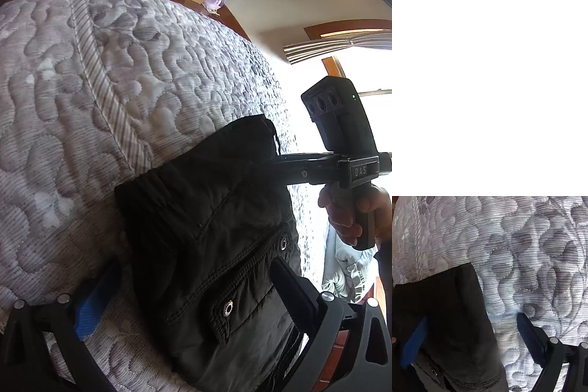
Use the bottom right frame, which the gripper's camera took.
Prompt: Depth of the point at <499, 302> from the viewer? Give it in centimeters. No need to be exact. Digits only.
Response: 16

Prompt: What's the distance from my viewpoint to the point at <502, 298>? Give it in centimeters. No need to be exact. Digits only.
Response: 16

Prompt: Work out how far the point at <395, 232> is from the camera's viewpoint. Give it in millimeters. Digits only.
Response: 188

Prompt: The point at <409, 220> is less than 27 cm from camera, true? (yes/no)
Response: yes

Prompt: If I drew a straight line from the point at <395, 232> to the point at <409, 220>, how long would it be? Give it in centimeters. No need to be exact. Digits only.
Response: 7

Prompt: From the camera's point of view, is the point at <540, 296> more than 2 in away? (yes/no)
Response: yes

